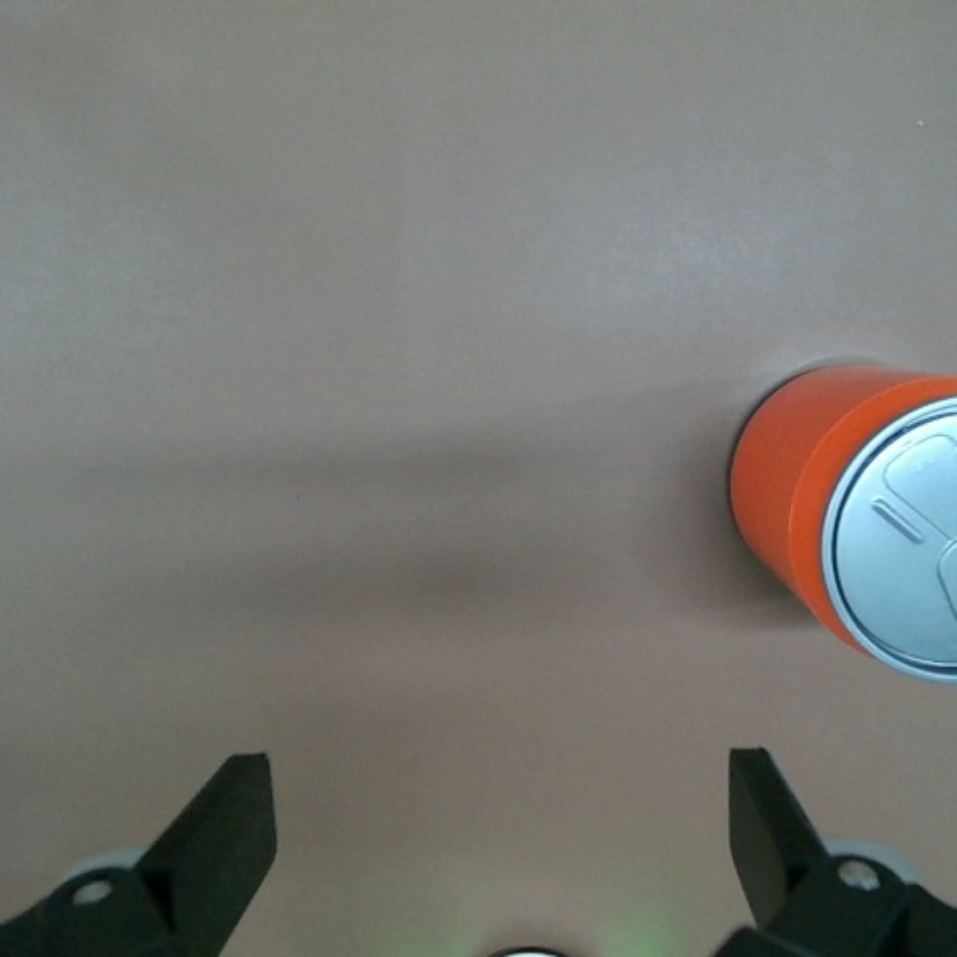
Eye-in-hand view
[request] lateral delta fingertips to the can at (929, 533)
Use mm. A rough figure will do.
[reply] Right by 222 mm.
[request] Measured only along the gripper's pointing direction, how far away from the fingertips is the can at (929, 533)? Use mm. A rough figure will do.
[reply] Roughly 264 mm.
